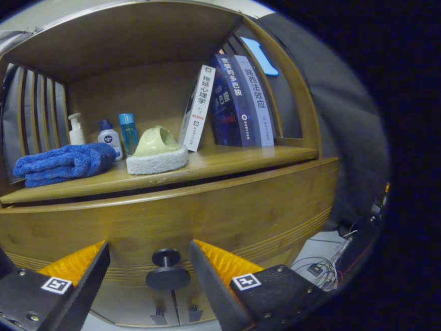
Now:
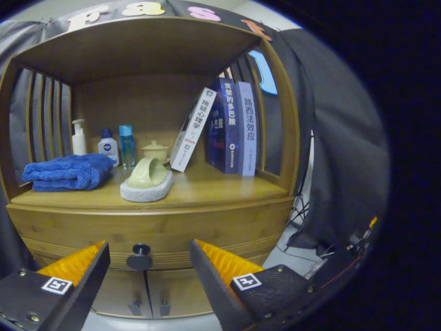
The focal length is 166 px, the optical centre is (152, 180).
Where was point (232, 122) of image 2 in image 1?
[238, 93]
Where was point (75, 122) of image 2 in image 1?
[71, 117]
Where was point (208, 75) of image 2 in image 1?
[202, 60]
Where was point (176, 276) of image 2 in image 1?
hidden
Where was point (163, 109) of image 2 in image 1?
[163, 96]
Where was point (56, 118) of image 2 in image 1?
[51, 116]
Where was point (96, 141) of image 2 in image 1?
[95, 135]
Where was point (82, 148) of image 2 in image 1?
[80, 141]
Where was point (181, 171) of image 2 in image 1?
[194, 150]
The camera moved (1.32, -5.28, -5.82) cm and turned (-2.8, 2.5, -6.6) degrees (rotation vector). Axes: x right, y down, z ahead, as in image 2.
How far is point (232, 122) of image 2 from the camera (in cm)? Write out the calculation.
Match in image 1: (238, 93)
Lens distortion: too large to triangulate
Estimated depth ≈ 33.3 cm
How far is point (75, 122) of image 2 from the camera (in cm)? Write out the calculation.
Match in image 1: (71, 117)
Lens distortion: too large to triangulate
Estimated depth ≈ 45.8 cm
